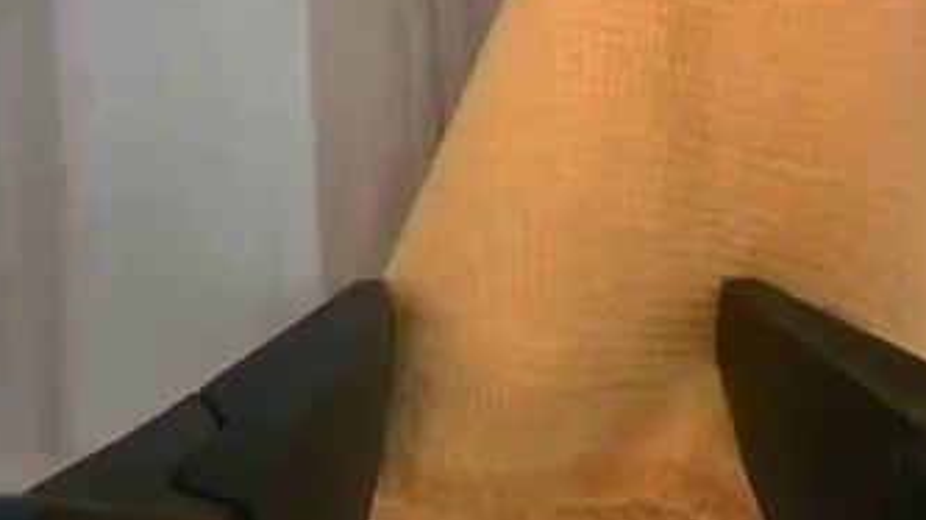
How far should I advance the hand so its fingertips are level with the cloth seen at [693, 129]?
1.7 cm
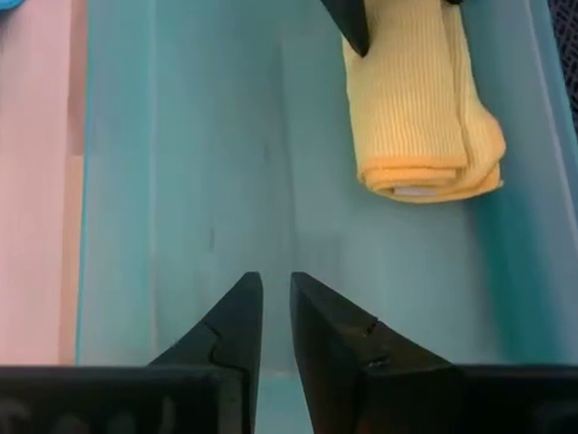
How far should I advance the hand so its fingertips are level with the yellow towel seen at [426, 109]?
9.2 cm
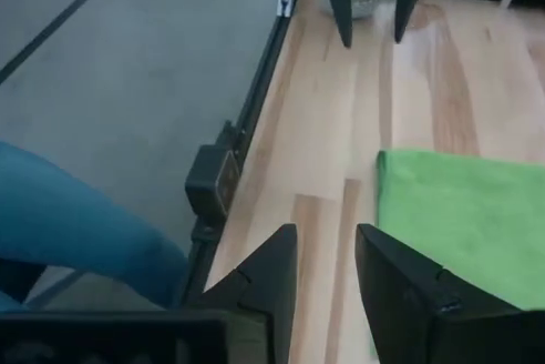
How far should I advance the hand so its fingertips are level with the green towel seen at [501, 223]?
18.6 cm
